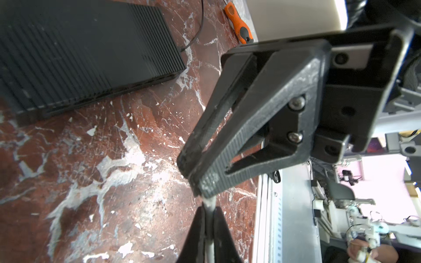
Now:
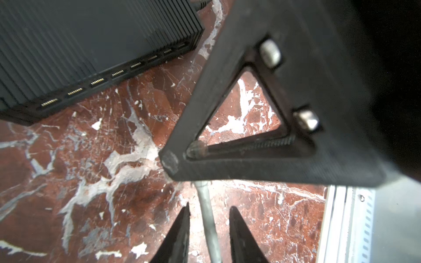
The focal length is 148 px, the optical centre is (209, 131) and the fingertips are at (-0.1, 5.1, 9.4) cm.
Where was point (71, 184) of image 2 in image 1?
[63, 187]
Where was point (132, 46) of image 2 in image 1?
[137, 71]
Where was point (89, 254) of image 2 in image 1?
[76, 259]
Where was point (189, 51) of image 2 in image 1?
[169, 80]
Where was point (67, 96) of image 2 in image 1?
[75, 103]
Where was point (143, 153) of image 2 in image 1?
[132, 159]
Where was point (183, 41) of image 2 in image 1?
[171, 73]
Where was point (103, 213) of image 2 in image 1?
[93, 216]
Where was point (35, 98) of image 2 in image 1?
[61, 103]
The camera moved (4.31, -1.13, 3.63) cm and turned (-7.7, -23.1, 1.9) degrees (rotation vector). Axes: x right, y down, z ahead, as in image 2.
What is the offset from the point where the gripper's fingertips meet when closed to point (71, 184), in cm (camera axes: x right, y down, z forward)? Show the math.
In image 1: (63, 187)
Lens distortion: small
With the camera's turn undone = (63, 187) rotated by (7.7, 23.1, -1.9) degrees = (154, 158)
Parallax in x = 154 - 71 = 83 px
Pixels from centre = 154 - 209 = -55 px
Depth = (focal length × move right - pixels from centre × move ahead) / parallax = (148 × 4.31 - (-55) × 3.63) / 83 = (637.88 - (-199.65)) / 83 = 837.53 / 83 = 10.1 cm
Right of the camera ≈ -9.4 cm
Down from the camera ≈ 3.4 cm
Offset = (right, down, depth) - fingertips = (-9.4, 3.4, 10.1) - (-0.1, 5.1, 9.4) = (-9.3, -1.7, 0.7) cm
Would the fingertips close on that exact spot? no
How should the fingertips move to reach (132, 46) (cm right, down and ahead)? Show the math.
In image 1: (137, 71)
Lens distortion: small
With the camera's turn undone = (137, 71) rotated by (7.7, 23.1, -1.9) degrees = (197, 56)
Parallax in x = 197 - 132 = 65 px
Pixels from centre = 197 - 209 = -12 px
Depth = (focal length × move right - pixels from centre × move ahead) / parallax = (148 × 4.31 - (-12) × 3.63) / 65 = (637.88 - (-43.56)) / 65 = 681.44 / 65 = 10.5 cm
Right of the camera ≈ -5.5 cm
Down from the camera ≈ -5.7 cm
Offset = (right, down, depth) - fingertips = (-5.5, -5.7, 10.5) - (-0.1, 5.1, 9.4) = (-5.4, -10.8, 1.1) cm
Would the fingertips close on that exact spot? no
